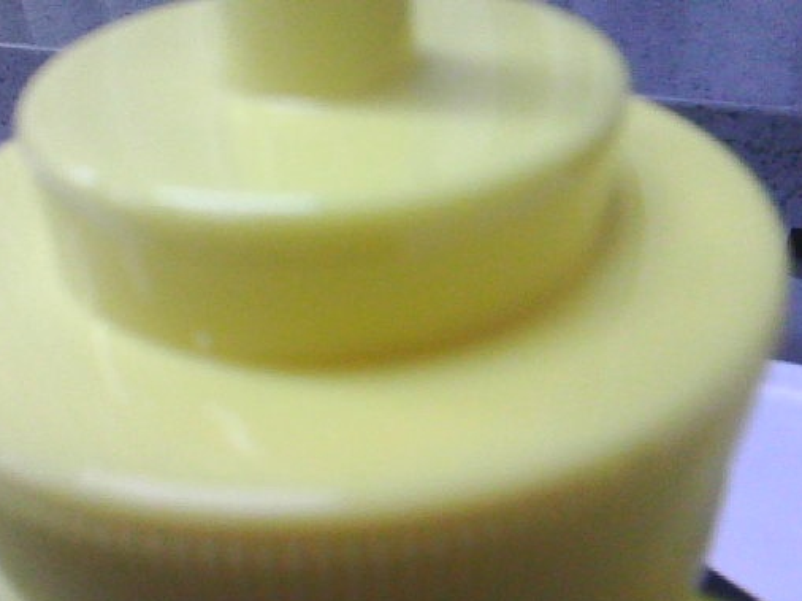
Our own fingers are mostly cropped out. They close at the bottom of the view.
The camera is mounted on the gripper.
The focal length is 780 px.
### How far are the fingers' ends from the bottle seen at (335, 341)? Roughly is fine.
0.08 meters

